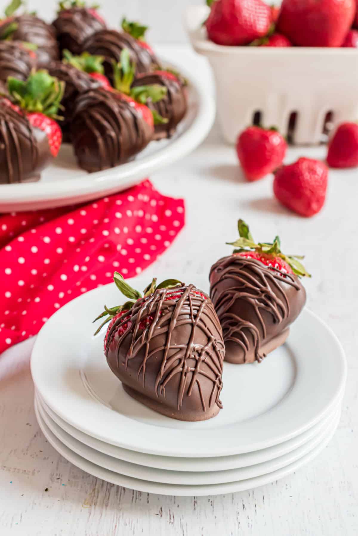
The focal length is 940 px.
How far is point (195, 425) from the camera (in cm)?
42.3
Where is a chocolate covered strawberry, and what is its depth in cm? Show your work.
Position in the image: (255, 296)
Edge pixels: (248, 226), (250, 362)
Size in the image = √((250 − 248)² + (362 − 226)²) = 136 px
Actual size ≈ 6.8 cm
Distance from the camera = focal length × actual size / size in the image = 940 × 6.8 / 136 = 47.0 cm
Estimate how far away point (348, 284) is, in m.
0.604
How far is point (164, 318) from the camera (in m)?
0.426
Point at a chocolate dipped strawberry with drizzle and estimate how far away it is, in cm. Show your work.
Position in the image: (167, 349)
Edge pixels: (117, 273), (203, 420)
Size in the image = √((203 − 117)² + (420 − 273)²) = 170 px
Actual size ≈ 7.7 cm
Distance from the camera = focal length × actual size / size in the image = 940 × 7.7 / 170 = 42.6 cm
